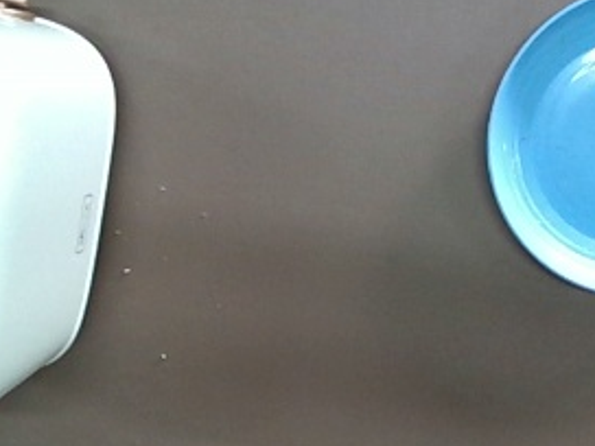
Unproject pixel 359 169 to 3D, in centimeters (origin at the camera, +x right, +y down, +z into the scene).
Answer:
(4.2, -3.6, 56.2)

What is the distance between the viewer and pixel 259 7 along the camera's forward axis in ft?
1.812

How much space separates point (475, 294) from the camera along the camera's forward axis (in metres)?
0.565

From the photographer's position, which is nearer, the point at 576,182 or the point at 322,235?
the point at 576,182

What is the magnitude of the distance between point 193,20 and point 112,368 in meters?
0.244

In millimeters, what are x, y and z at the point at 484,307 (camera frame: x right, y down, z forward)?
(128, 57, 566)

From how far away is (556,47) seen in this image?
0.517 meters

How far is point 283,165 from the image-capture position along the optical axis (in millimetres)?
568

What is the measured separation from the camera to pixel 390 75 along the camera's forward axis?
548 mm

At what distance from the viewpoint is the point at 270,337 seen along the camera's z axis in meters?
0.590

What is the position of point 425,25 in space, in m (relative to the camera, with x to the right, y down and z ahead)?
(0.083, -0.128, 0.540)

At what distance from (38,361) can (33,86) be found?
0.178 m

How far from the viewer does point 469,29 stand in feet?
1.760

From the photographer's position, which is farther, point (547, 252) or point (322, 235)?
point (322, 235)

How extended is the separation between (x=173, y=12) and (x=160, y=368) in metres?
0.241

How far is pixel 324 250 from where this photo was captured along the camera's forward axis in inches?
22.61

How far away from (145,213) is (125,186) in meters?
0.022

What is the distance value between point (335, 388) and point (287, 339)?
48 millimetres

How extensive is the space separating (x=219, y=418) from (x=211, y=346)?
0.173 ft

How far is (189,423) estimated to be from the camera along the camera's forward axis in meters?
0.608
